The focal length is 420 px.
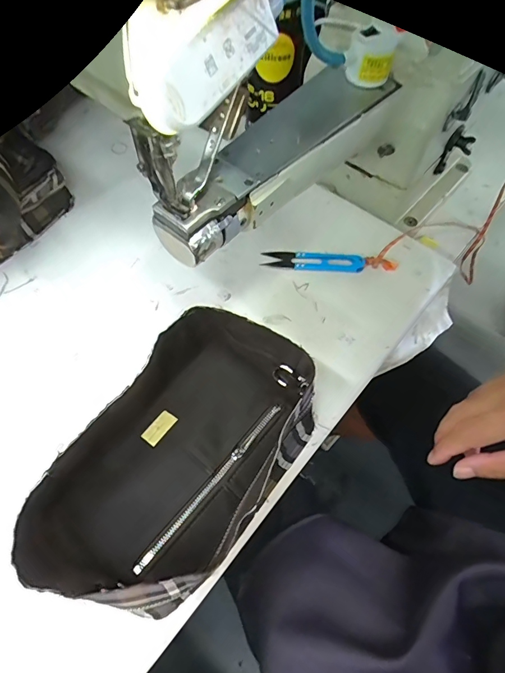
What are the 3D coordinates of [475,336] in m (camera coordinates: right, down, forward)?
(0.351, 0.000, 0.660)

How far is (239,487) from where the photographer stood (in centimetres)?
31.5

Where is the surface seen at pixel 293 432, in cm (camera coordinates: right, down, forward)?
(3.2, 7.5, 32.6)

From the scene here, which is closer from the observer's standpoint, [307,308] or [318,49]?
[318,49]

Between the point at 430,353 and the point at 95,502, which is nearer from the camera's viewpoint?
the point at 95,502

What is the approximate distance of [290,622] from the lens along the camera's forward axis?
0.349 m

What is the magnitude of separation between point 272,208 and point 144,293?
0.540 feet

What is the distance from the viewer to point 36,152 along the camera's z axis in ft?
1.434

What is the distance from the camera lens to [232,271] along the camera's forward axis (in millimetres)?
426

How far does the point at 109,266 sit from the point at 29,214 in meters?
0.107

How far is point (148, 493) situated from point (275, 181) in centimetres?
25.0

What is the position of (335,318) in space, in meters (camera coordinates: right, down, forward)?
(0.079, -0.017, 0.395)

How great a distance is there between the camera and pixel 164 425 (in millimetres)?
339

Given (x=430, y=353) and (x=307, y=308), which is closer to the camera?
(x=307, y=308)

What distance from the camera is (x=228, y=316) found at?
1.059ft

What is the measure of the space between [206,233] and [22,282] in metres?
0.247

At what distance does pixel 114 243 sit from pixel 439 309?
35.8 centimetres

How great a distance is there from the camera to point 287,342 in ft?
1.035

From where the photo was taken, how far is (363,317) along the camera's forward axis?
39.8 cm

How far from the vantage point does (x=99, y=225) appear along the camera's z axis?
0.459m

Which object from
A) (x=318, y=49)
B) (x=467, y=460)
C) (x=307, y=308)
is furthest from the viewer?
(x=307, y=308)

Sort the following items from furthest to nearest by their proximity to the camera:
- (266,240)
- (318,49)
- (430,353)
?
(430,353)
(266,240)
(318,49)

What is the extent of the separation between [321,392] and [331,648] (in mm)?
203
